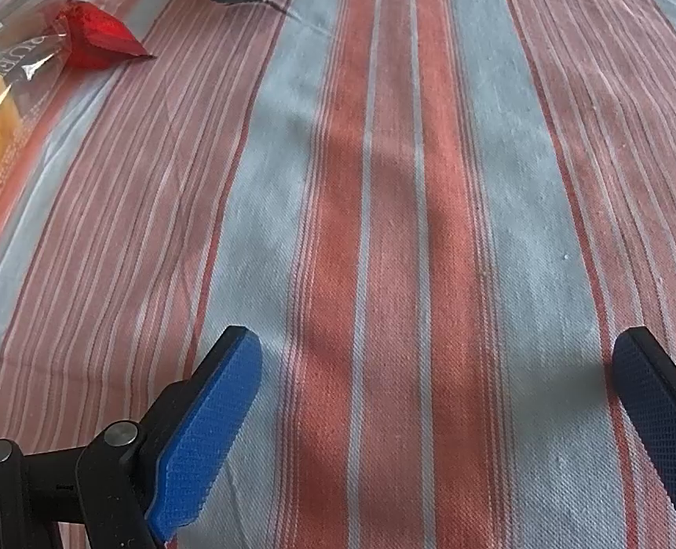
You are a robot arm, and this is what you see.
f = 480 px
- I want to know how far point x=323, y=413 is from the camera. A rough figure will do. Tell me briefly.
- Its depth is about 12 centimeters.
- Give me the range from the camera to point x=644, y=238. A rough figure will do. Tell me briefly.
- It's about 12 centimeters away.
- In this picture, how far from the camera is point x=469, y=525? A rough figure will do. Tell me briefly.
- Depth: 10 centimeters.
- Distance of point x=478, y=80 relative to point x=323, y=413? A rough figure will do. Tell me briefly.
- About 13 centimeters, straight-line.
- How far is point x=637, y=139 from me, looking through this camera? A rough figure will do. Tell me briefly.
- It's 14 centimeters away.
- Find the depth of point x=335, y=184. A rough figure will do. Tell me briefly.
- About 15 centimeters.
- How far into the scene is point x=555, y=369, counting from the camera? A rough figure will do. Tell me briefly.
- Looks like 11 centimeters.
